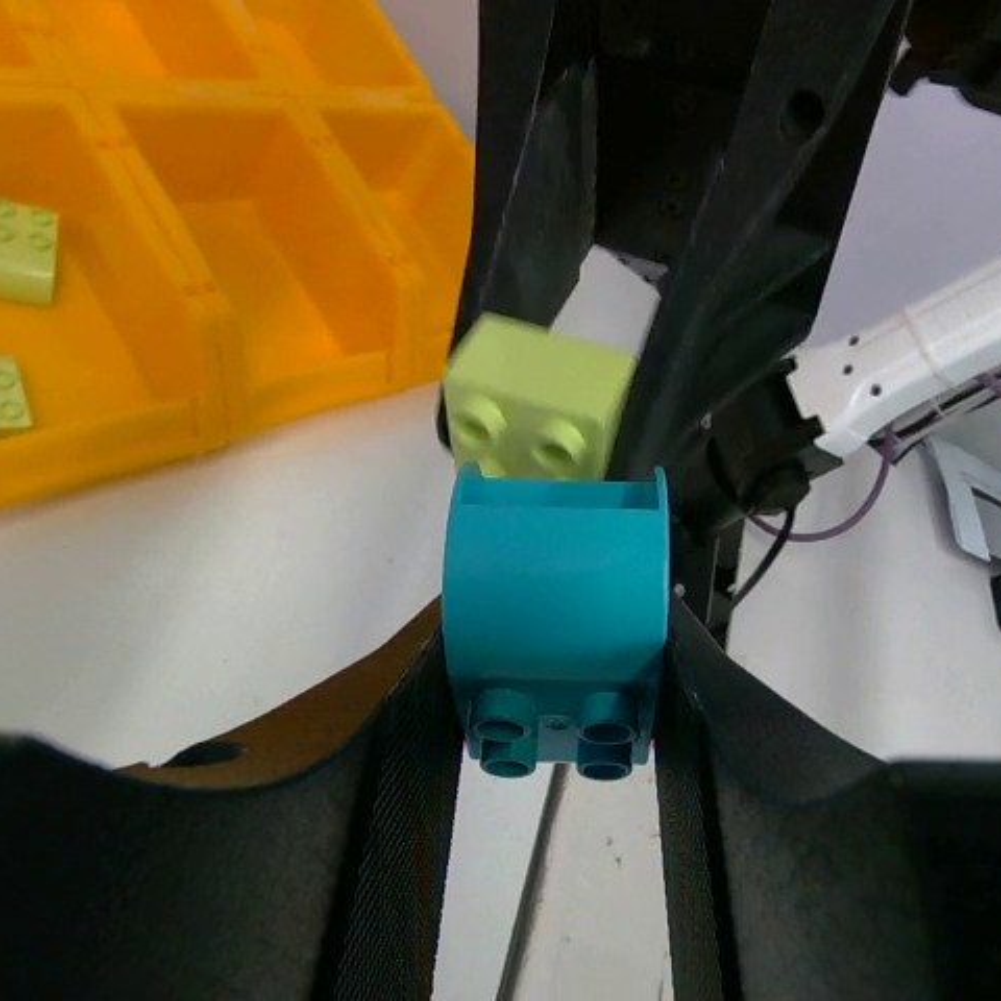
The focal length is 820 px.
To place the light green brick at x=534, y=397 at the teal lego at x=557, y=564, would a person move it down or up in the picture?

Down

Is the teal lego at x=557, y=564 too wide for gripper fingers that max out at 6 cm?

No

